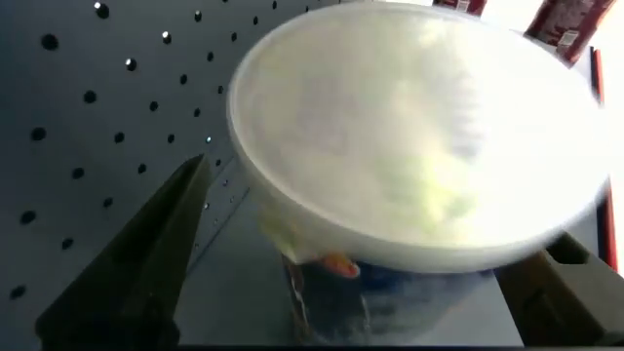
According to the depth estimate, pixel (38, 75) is 13.0 cm from the camera.
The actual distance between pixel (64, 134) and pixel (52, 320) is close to 11.5 cm.
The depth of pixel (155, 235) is 8.5 cm.
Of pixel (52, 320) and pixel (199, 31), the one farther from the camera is pixel (199, 31).
